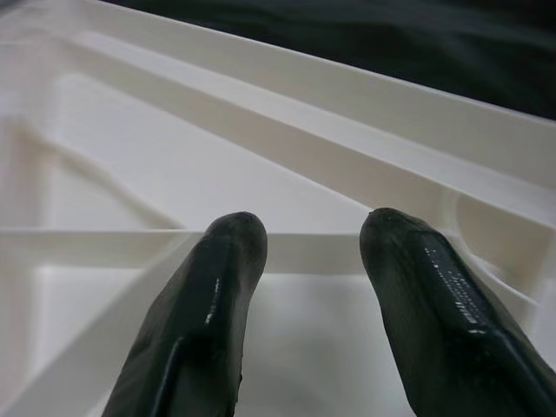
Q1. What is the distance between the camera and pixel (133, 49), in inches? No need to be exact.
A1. 10

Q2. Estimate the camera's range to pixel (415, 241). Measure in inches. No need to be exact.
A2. 3

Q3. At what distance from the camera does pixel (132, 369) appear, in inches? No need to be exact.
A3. 2

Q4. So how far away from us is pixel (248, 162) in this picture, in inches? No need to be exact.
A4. 7

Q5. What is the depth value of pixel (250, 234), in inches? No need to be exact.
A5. 3

